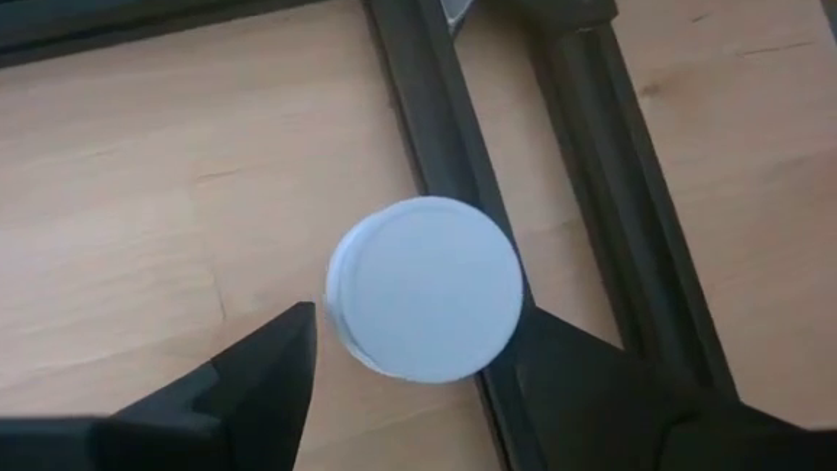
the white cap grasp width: 1.5 inches
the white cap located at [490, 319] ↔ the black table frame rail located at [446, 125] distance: 3.1 inches
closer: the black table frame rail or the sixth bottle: the sixth bottle
